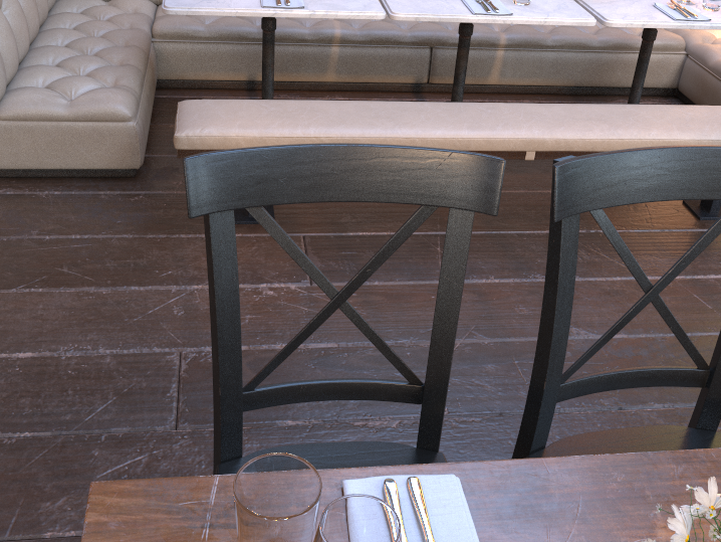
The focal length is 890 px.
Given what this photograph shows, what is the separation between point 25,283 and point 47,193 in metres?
0.61

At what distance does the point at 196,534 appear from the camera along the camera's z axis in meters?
1.07

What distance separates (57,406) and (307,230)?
1145 millimetres

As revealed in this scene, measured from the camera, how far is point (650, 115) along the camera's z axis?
3.24 metres

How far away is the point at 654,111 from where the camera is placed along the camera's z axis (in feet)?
10.8

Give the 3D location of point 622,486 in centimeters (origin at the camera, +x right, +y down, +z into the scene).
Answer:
(34, 28, 118)

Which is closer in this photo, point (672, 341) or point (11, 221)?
point (672, 341)

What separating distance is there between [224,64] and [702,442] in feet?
10.1

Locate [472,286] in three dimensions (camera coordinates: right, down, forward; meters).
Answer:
(0.37, 0.05, 2.92)

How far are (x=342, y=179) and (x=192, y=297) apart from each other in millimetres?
1507

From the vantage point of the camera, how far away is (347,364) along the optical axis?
2.53 metres

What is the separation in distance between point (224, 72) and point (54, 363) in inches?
82.5

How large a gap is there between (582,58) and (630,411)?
2.45m

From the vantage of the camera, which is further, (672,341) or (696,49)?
(696,49)

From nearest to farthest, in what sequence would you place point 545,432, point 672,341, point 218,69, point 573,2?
point 545,432
point 672,341
point 573,2
point 218,69

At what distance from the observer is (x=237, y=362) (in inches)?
57.0

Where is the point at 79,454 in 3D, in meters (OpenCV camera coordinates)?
(-0.68, 0.44, 2.17)

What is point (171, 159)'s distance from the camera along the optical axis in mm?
3564

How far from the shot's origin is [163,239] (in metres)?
3.03

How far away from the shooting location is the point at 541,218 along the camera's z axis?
3.35 m

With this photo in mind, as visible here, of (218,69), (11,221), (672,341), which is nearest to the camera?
(672,341)

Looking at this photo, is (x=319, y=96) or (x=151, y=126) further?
(x=319, y=96)

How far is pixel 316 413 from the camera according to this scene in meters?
2.34
